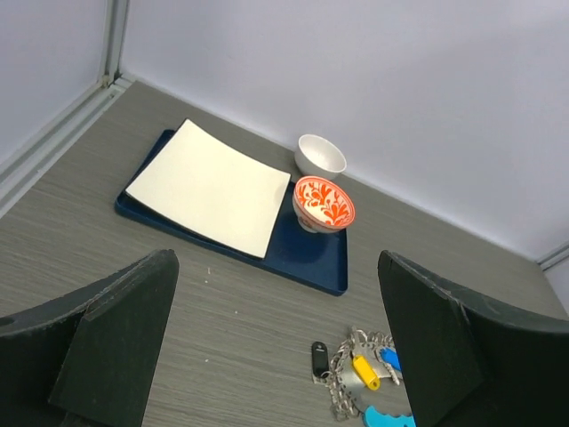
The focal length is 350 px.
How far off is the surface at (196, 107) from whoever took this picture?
Looks like 70.1 centimeters.
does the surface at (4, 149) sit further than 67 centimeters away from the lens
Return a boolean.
false
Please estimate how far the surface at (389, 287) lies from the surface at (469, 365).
They're about 5.7 centimeters apart.
